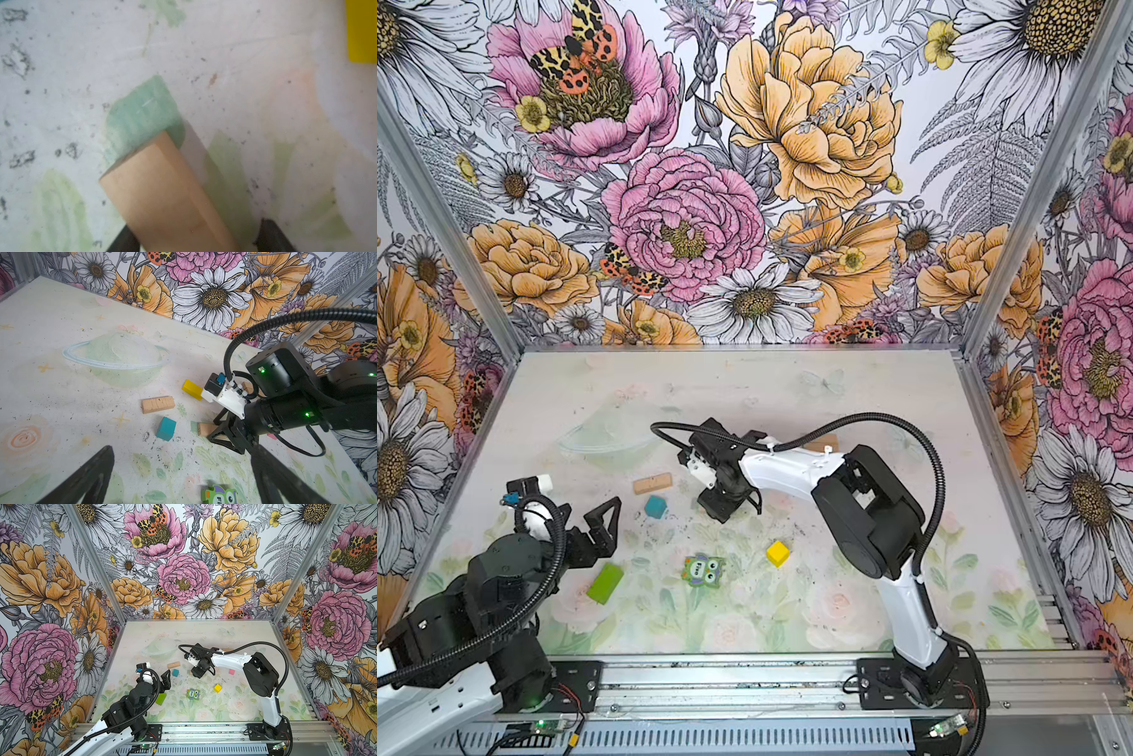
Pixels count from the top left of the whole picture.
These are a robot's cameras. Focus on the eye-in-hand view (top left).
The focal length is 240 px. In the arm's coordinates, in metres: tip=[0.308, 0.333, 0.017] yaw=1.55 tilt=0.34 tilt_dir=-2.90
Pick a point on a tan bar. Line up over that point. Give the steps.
Tan bar: at (178, 204)
Going straight down, the gripper lands at: (196, 235)
Gap right in the image: about -0.004 m
Gap up in the image: about 0.018 m
Image right, in the arm's axes = (cos(yaw), sin(yaw)) = (cos(1.55), sin(1.55)) = (0.021, 1.000)
Image up, in the arm's axes = (-sin(yaw), cos(yaw)) = (-1.000, 0.021)
Move = gap right * image right + gap up * image up = -0.004 * (0.021, 1.000) + 0.018 * (-1.000, 0.021) = (-0.018, -0.004) m
New position = tip + move = (0.308, 0.333) + (-0.018, -0.004) = (0.290, 0.329) m
Length of the move = sqrt((-0.018)^2 + (-0.004)^2) = 0.018 m
Lined up before the move (within 0.02 m)? 0.018 < 0.02, so yes
